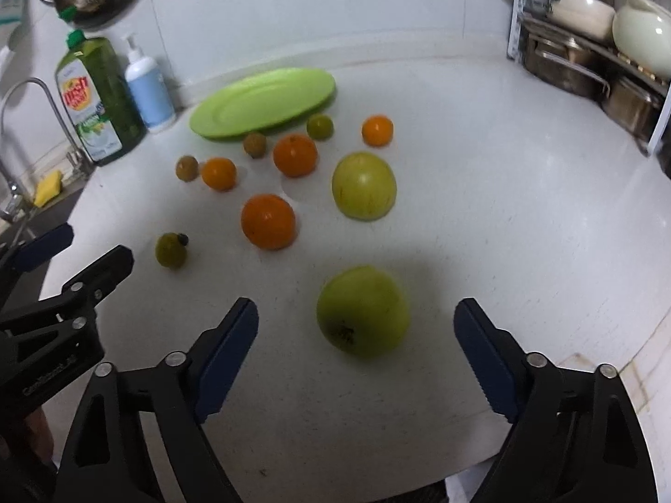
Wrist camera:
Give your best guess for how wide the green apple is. The green apple is approximately 1.8 inches in width.
